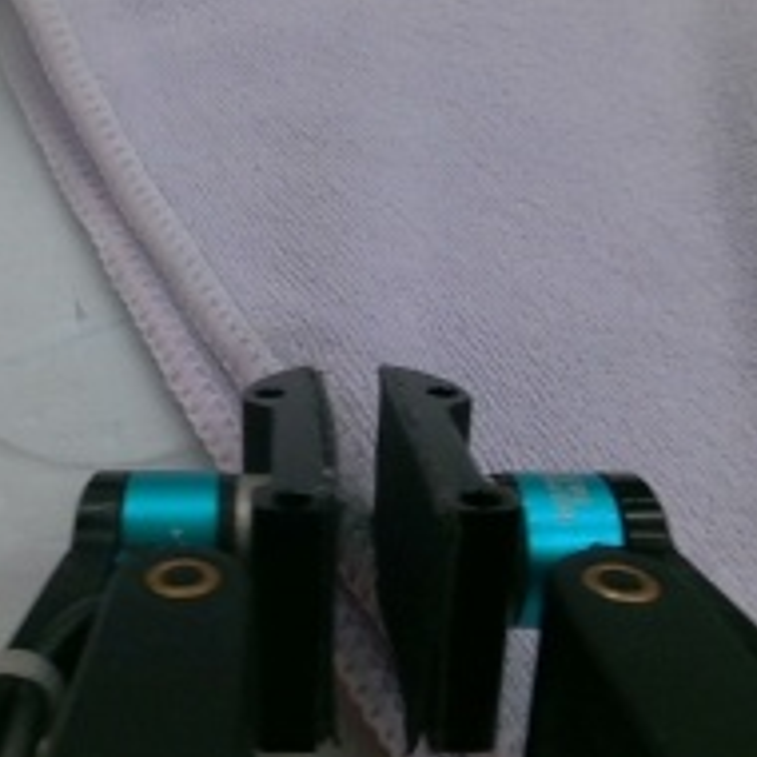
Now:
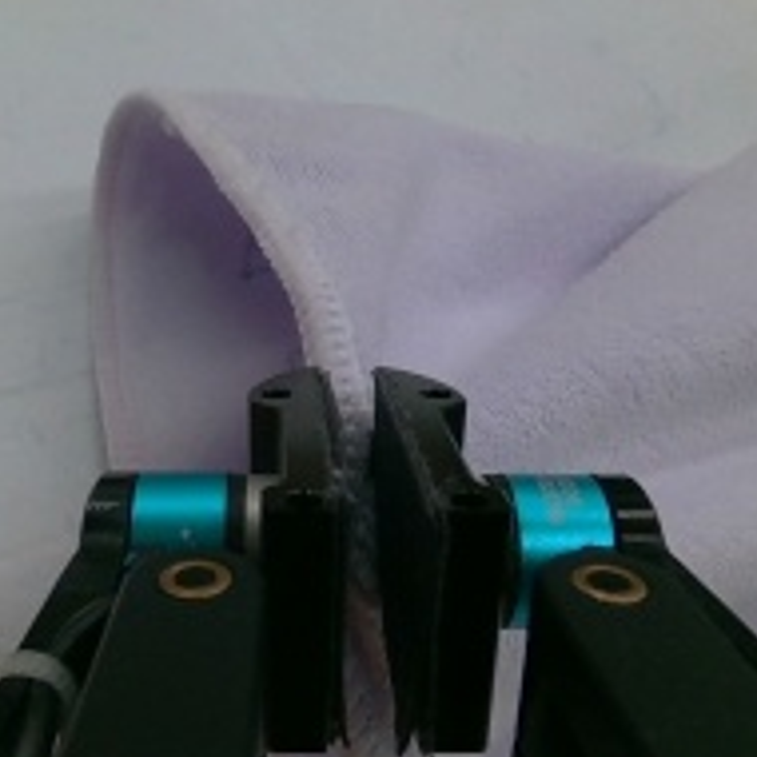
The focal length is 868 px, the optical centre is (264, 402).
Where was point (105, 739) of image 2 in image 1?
on the gripper
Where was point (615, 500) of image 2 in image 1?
on the gripper
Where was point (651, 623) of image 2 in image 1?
on the gripper
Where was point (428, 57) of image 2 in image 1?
out of view
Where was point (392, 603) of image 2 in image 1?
on the gripper
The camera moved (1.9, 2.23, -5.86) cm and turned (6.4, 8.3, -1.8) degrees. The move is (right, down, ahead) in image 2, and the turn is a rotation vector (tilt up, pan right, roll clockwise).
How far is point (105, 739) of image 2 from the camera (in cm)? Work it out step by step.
Match in image 1: it moves with the camera, so can't triangulate
Depth by eye ≈ 5.4 cm
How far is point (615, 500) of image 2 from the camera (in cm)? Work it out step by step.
Match in image 1: it moves with the camera, so can't triangulate
Depth by eye ≈ 8.4 cm
